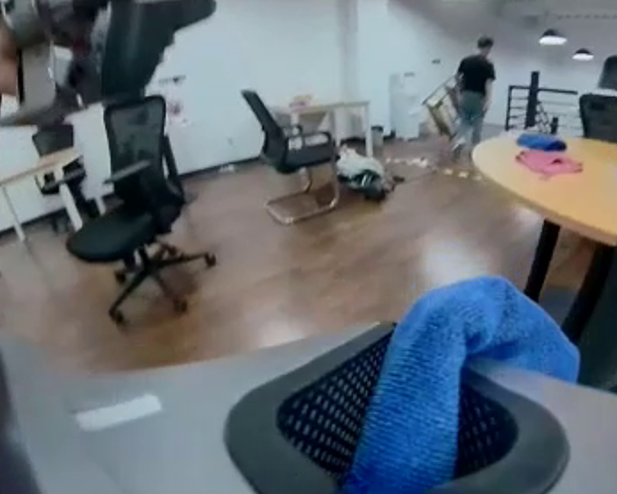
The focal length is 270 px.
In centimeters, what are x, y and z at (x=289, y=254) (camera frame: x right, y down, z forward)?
(-11.2, 4.3, 168.0)

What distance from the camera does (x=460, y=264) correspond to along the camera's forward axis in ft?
4.218

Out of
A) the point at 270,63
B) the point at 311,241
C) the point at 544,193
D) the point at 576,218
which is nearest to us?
the point at 576,218

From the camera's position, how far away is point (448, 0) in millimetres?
3049

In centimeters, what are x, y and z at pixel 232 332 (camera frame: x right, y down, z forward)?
(-34.2, 37.7, 125.0)

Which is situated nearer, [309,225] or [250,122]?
[309,225]

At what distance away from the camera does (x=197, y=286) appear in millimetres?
1570

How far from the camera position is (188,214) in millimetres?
2406

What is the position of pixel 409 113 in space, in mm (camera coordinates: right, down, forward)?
(1451, -2047, 3561)

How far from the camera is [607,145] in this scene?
0.588 metres

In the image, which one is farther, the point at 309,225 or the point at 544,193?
the point at 309,225

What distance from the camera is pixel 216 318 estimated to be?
1340 mm

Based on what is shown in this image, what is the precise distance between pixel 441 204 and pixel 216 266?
1.630m

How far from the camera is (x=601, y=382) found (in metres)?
0.160

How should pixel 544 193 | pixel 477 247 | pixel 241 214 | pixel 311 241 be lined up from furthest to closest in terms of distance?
1. pixel 241 214
2. pixel 311 241
3. pixel 477 247
4. pixel 544 193

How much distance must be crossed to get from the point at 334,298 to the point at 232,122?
112.86 inches

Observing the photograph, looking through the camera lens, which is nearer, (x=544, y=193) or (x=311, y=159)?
(x=544, y=193)

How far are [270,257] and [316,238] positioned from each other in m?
0.317

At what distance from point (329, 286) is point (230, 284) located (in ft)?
1.762

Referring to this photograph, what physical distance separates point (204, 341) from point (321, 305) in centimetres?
54.4

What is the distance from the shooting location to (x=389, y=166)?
9.050 ft

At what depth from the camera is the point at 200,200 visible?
264.9 centimetres

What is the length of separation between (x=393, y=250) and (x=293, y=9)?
3.335 metres
